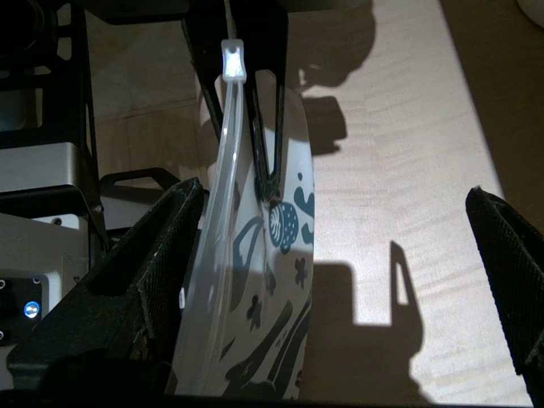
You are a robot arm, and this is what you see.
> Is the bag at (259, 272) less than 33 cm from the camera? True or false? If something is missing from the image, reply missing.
True.
